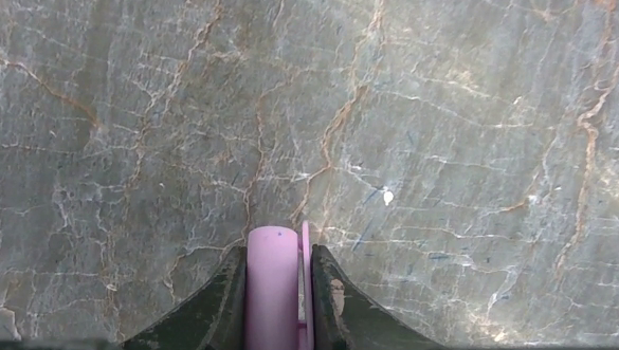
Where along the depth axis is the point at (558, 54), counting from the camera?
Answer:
17 centimeters
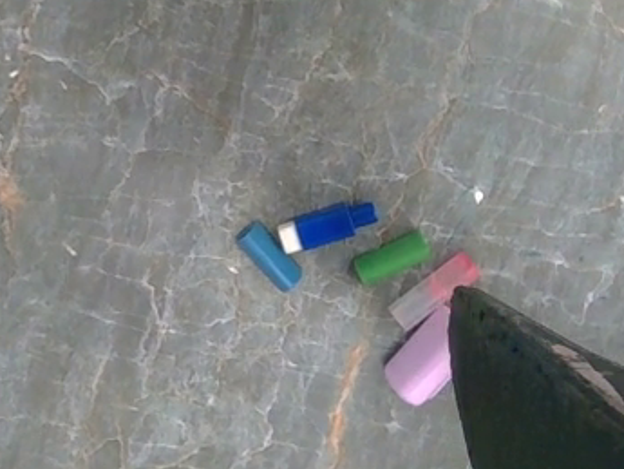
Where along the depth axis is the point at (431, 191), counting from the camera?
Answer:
33 centimeters
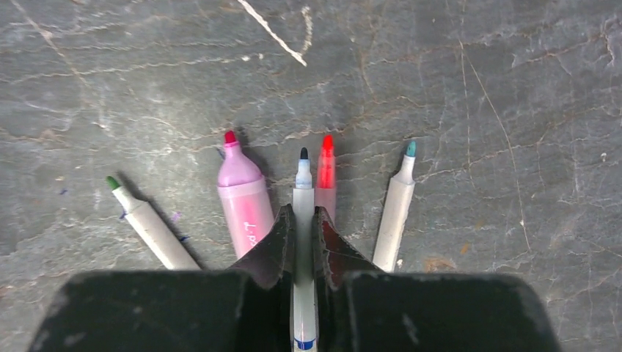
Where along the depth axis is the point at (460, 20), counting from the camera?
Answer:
15 centimeters
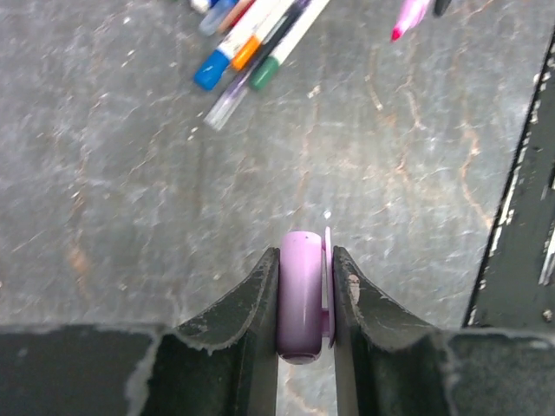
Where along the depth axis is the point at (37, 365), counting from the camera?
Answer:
4 centimeters
